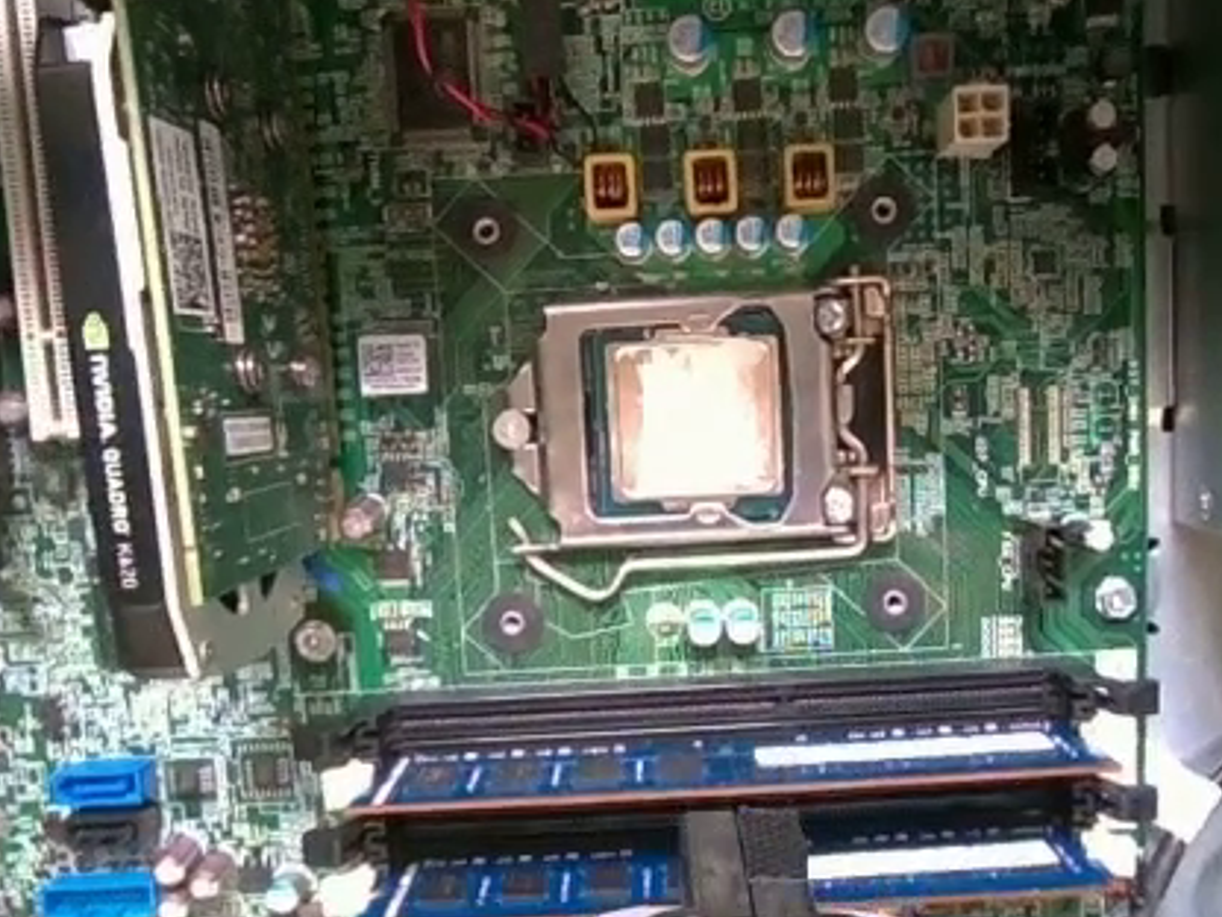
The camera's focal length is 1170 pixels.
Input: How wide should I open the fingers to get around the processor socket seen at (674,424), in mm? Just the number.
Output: 51
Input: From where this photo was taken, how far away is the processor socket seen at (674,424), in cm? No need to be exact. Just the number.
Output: 22
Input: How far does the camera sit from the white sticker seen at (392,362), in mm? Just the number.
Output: 223
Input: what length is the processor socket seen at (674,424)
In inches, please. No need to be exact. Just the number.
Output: 3
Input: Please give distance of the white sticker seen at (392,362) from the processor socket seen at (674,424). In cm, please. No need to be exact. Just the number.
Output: 6
